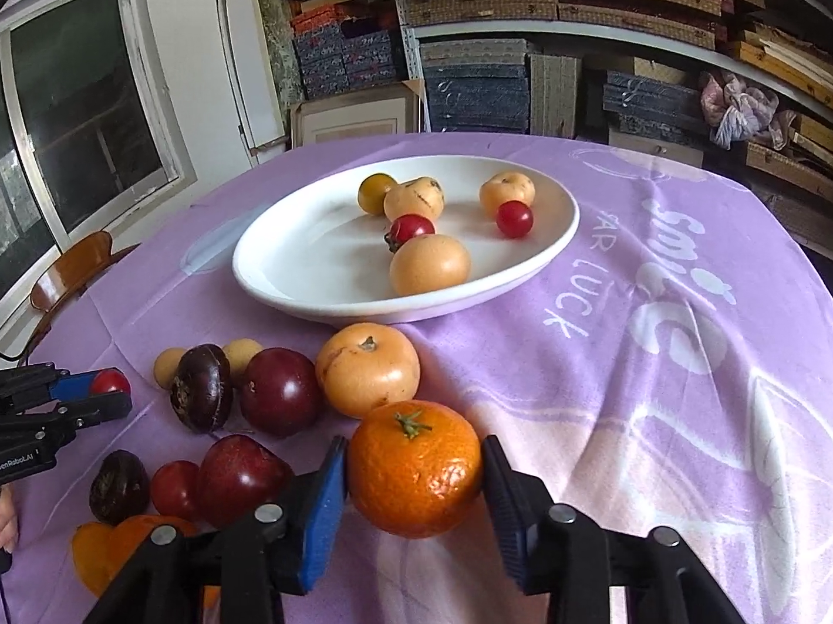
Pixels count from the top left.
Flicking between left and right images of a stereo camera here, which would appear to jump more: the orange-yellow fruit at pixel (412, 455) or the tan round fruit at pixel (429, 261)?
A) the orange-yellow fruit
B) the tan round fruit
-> A) the orange-yellow fruit
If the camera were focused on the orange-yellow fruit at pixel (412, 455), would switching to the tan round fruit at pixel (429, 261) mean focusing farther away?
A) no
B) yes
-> B) yes
